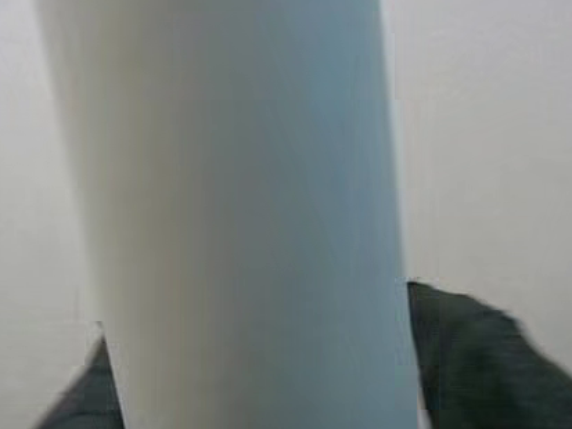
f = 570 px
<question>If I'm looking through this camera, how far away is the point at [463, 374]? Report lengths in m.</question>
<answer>Roughly 0.075 meters from the viewpoint.</answer>
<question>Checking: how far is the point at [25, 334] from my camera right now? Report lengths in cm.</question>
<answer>Estimated at 42.7 centimeters.</answer>
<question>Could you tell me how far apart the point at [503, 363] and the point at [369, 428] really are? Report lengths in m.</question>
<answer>It comes to 0.022 meters.</answer>
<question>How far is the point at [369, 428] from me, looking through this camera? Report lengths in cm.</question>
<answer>Estimated at 5.9 centimeters.</answer>
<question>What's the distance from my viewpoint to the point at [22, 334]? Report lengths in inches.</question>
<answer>The camera is 16.8 inches from the point at [22, 334].</answer>
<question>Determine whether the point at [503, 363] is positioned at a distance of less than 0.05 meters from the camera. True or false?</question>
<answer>false</answer>
